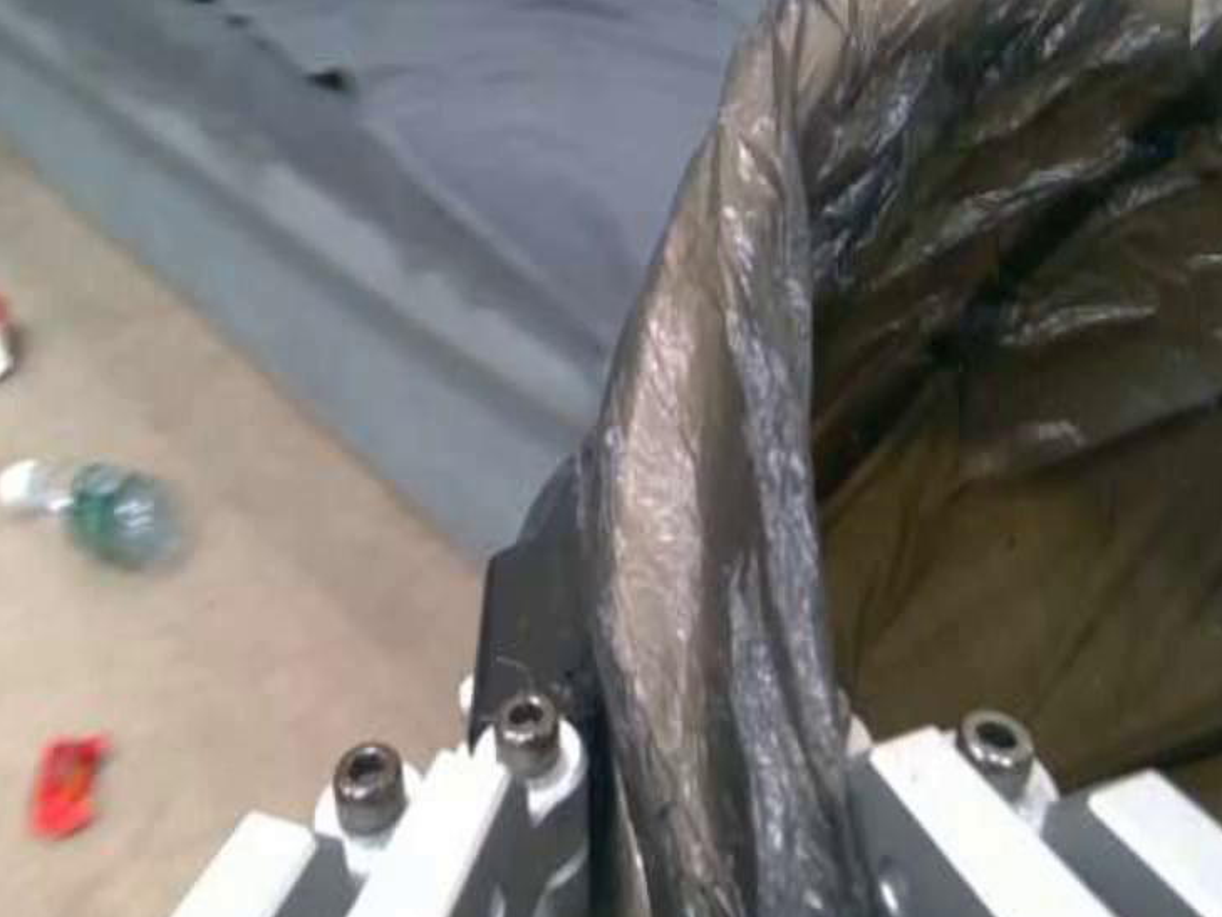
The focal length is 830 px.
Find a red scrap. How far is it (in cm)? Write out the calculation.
Pixel: (66, 777)
Endpoints: (34, 779), (96, 791)
Apparent size = √((96 − 34)² + (791 − 779)²) = 63 px
True size ≈ 4.3 cm
Distance = focal length × true size ÷ apparent size = 830 × 4.3 ÷ 63 = 56.7 cm
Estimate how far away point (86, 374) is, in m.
0.891
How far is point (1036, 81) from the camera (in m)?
0.165
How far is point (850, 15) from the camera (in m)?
0.147
